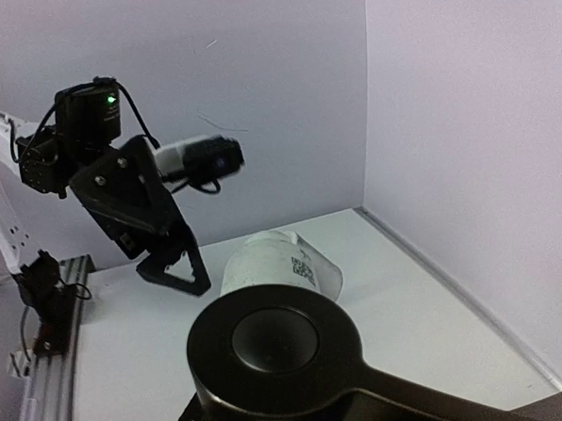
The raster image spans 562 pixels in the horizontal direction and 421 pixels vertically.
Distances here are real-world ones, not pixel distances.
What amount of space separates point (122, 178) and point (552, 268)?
0.584m

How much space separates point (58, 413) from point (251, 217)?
23.89 inches

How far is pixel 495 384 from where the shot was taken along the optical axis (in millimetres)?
374

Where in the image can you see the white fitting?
[280, 265]

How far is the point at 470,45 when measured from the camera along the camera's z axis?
447mm

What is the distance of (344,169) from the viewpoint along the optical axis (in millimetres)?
854

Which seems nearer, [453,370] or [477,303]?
[453,370]

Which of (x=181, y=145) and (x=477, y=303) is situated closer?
(x=181, y=145)

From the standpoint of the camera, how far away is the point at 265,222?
828mm

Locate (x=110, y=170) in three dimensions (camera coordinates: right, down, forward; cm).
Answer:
(-12.3, -3.0, 21.3)

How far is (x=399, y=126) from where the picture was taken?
0.695m

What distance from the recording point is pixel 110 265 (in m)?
0.725

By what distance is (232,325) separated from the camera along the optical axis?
52 mm

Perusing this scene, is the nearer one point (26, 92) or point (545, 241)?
point (545, 241)

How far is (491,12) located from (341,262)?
1.848 feet

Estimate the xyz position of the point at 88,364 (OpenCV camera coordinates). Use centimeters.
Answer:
(-33.2, 26.6, 45.0)

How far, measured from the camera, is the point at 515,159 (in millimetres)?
429

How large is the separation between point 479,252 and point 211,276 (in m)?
0.543
